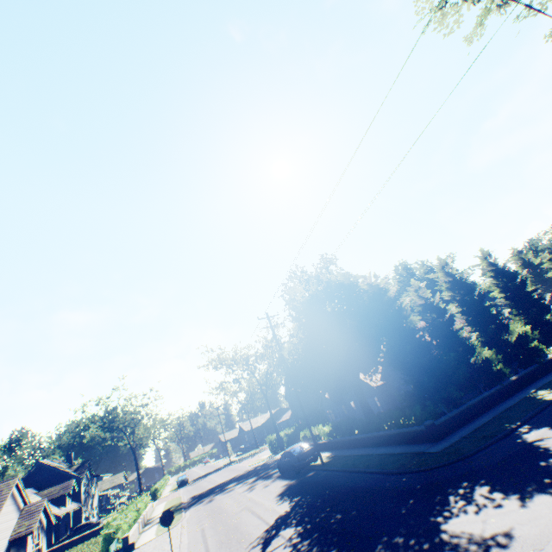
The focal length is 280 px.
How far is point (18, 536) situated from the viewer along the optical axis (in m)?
23.3

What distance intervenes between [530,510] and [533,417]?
8.03 m

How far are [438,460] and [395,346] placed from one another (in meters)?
7.40

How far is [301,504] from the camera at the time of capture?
13.3 metres

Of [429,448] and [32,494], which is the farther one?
[32,494]

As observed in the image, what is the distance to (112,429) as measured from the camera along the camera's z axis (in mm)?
57188

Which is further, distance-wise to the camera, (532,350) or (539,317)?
(539,317)

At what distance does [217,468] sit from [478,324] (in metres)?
55.1

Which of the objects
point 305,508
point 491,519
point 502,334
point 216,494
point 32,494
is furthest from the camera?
point 32,494

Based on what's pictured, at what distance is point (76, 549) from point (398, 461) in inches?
1354

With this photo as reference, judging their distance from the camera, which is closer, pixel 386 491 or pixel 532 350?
pixel 386 491

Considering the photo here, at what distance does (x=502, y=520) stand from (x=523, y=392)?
13.7 m

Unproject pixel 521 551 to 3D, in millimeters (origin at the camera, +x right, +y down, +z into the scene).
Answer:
(4779, 5367, 5375)

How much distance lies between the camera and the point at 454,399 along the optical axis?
51.1 ft

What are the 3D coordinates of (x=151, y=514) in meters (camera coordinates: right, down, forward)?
(-13.49, 25.81, 29.88)

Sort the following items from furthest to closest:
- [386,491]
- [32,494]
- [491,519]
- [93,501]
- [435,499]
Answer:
[93,501] → [32,494] → [386,491] → [435,499] → [491,519]

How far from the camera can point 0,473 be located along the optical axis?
247ft

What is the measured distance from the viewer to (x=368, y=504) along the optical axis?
33.5 ft

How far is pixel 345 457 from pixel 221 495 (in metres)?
13.3

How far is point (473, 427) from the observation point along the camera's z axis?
13805 mm

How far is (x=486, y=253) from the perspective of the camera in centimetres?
2688

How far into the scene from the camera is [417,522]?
7793 mm

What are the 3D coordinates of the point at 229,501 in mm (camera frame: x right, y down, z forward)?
(-3440, 16816, 20578)
